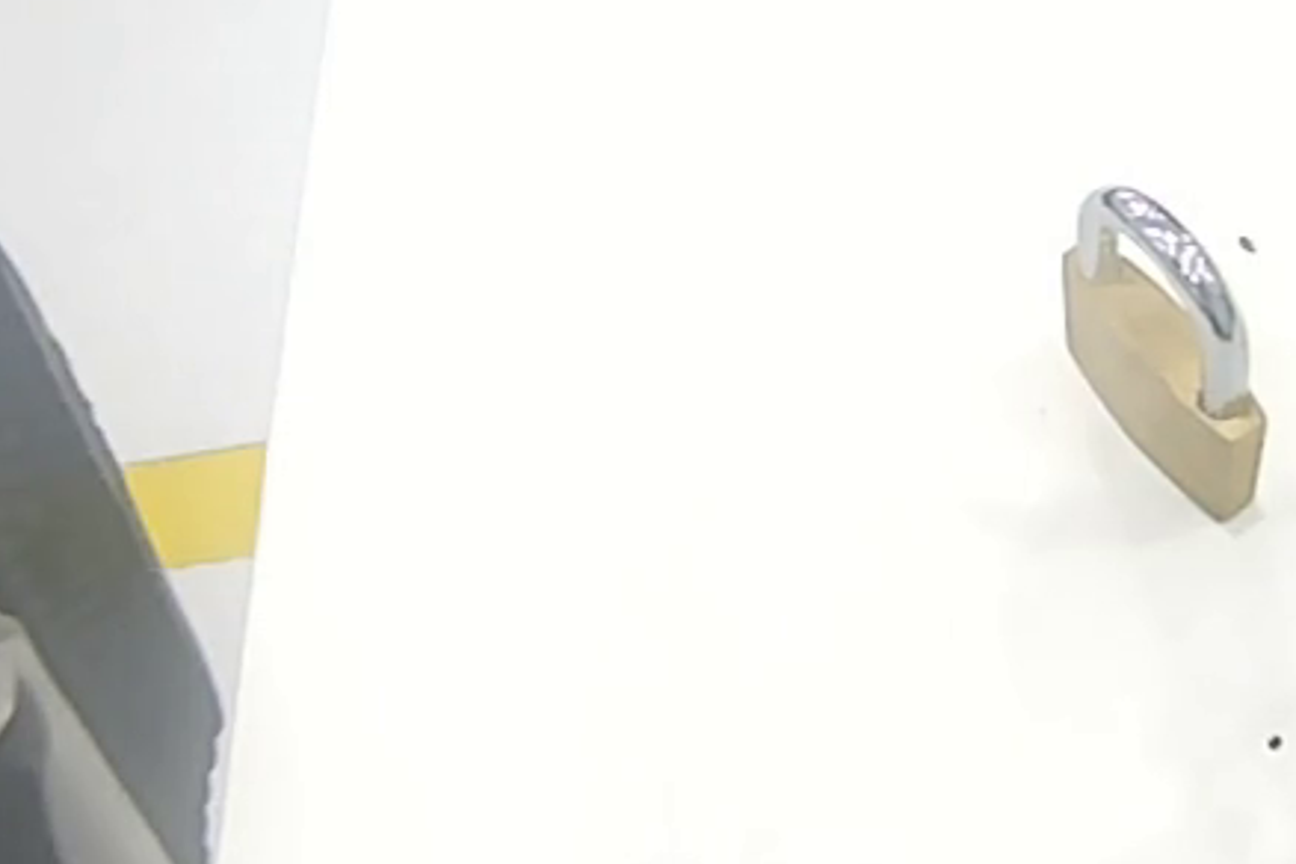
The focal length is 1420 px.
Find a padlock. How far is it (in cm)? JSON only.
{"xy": [1161, 359], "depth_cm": 22.1}
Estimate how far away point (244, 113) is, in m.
1.30
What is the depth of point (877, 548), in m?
0.24
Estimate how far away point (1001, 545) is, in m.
0.24
